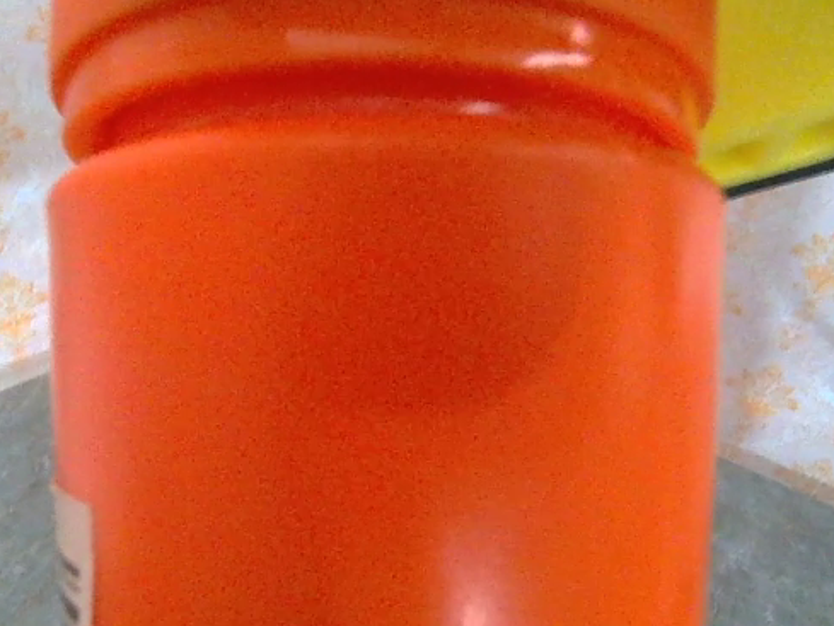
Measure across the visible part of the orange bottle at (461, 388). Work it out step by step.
Real size ≈ 5.4 cm
Opposite edges: (55, 388), (713, 388)
Size in the image = 713 − 55 = 658 px
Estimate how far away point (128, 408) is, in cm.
4.9
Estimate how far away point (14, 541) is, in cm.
36.9
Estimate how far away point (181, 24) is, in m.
0.05
